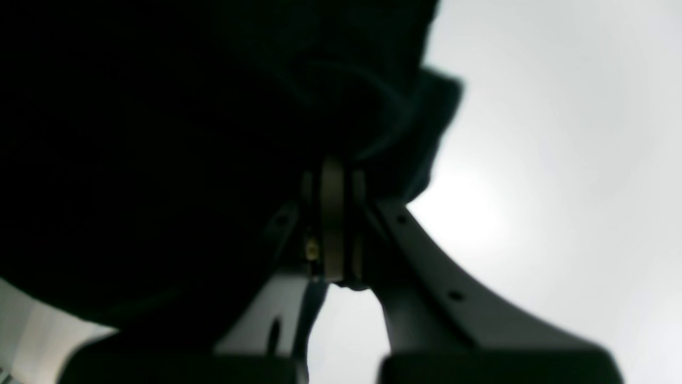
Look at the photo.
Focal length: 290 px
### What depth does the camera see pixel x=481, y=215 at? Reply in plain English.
That's 5.7in.

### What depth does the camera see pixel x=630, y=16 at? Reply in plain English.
That's 4.8in.

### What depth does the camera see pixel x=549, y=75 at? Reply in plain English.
That's 5.1in.

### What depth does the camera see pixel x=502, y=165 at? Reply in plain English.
That's 5.5in.

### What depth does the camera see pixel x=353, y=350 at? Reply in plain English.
That's 6.6in.

